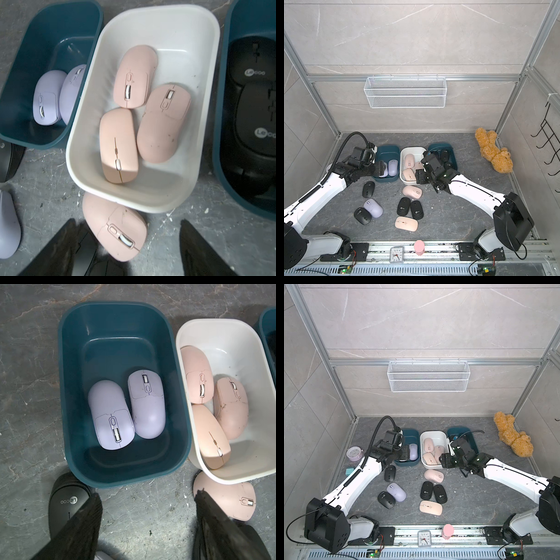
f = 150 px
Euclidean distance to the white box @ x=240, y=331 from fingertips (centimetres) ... 31.5
